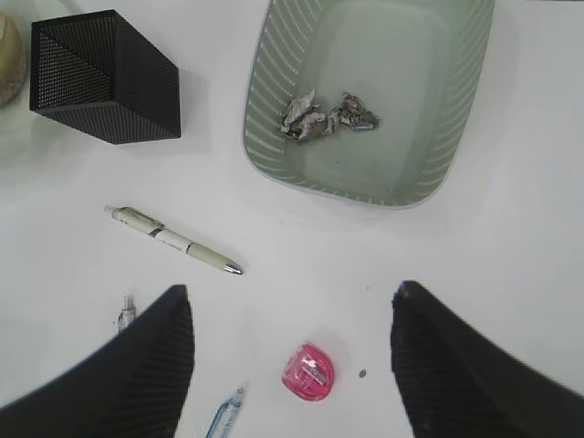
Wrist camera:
What's the minimum gripper opening that fits around the pink sharpener?

0.04 metres

Estimate how far the pink sharpener at pixel column 309, row 372 lies from the basket at pixel column 275, row 109 in the physical scene.

0.22 metres

Distance of the basket from the lens?

0.38 metres

